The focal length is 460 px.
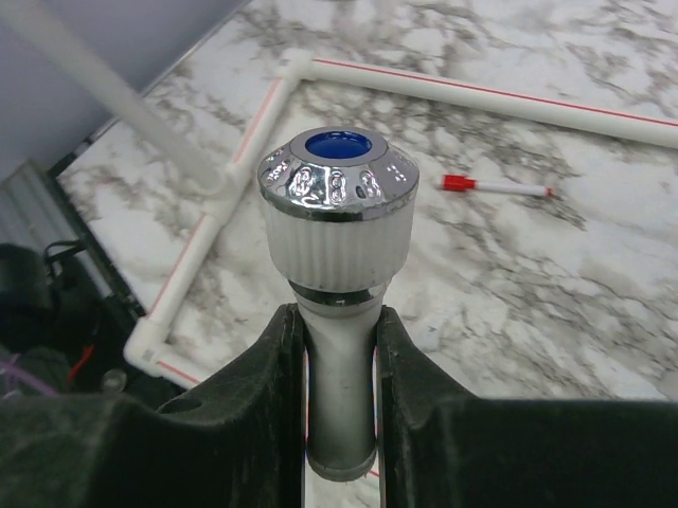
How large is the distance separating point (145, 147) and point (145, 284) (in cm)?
19.5

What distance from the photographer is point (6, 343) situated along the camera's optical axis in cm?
44.6

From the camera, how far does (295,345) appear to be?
11.1cm

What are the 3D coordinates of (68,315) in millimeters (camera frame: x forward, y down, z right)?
(488, 65, -281)

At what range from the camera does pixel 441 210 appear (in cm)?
46.2

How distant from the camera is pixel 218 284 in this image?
0.510m

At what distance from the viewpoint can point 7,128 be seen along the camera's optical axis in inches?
24.43

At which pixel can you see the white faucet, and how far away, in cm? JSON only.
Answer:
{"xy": [338, 228], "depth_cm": 9.7}

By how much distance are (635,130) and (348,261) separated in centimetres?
44.7

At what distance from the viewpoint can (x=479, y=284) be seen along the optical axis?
0.426 metres

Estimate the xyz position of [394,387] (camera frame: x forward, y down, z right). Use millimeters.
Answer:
(83, 24, 10)

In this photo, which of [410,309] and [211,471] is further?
[410,309]

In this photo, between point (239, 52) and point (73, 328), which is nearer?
point (73, 328)

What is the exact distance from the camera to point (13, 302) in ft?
1.359

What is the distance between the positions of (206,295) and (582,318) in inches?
14.84

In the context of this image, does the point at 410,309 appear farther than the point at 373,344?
Yes

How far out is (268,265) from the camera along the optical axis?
50.0 centimetres

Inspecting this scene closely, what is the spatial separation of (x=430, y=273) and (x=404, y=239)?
0.344m
